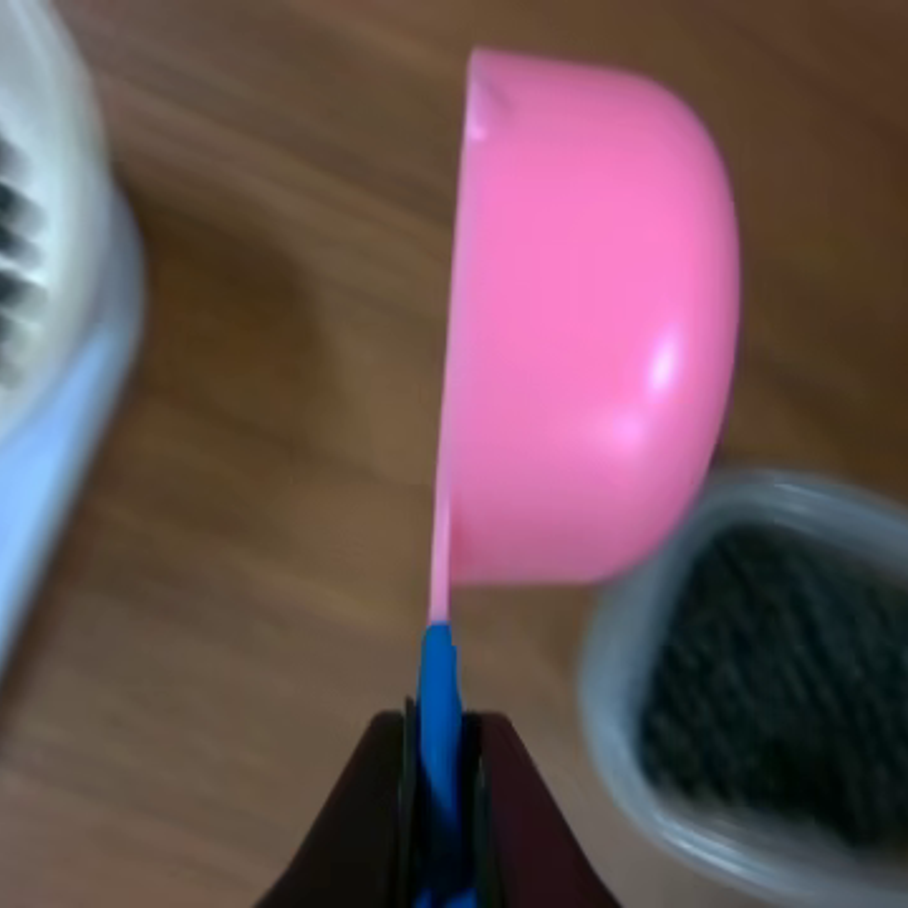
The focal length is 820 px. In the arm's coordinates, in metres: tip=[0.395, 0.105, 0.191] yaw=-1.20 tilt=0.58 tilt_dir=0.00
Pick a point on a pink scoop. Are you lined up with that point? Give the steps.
Pink scoop: at (593, 268)
Spot straight below the gripper: (311, 608)
Gap right in the image ≈ 0.012 m
Gap up in the image ≈ 0.054 m
Image right, in the arm's axes = (cos(yaw), sin(yaw)) = (cos(-1.20), sin(-1.20)) = (0.362, -0.932)
Image up, in the arm's axes = (-sin(yaw), cos(yaw)) = (0.932, 0.362)
Move = gap right × image right + gap up × image up = 0.012 × (0.362, -0.932) + 0.054 × (0.932, 0.362) = (0.055, 0.008) m
New position = tip + move = (0.395, 0.105) + (0.055, 0.008) = (0.450, 0.113) m
Length of the move = √(0.055² + 0.008²) = 0.056 m
Lined up (within 0.02 m)? 0.056 ≥ 0.02, so no
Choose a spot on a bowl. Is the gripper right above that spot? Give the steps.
Bowl: at (785, 861)
Spot straight below the gripper: (311, 608)
Gap right in the image ≈ 0.144 m
Gap up in the image ≈ -0.074 m
Image right, in the arm's axes = (cos(yaw), sin(yaw)) = (cos(-1.20), sin(-1.20)) = (0.362, -0.932)
Image up, in the arm's axes = (-sin(yaw), cos(yaw)) = (0.932, 0.362)
Move = gap right × image right + gap up × image up = 0.144 × (0.362, -0.932) + (-0.074) × (0.932, 0.362) = (-0.017, -0.161) m
New position = tip + move = (0.395, 0.105) + (-0.017, -0.161) = (0.378, -0.056) m
Length of the move = √((-0.017)² + (-0.161)²) = 0.162 m
Lined up (within 0.02 m)? 0.162 ≥ 0.02, so no
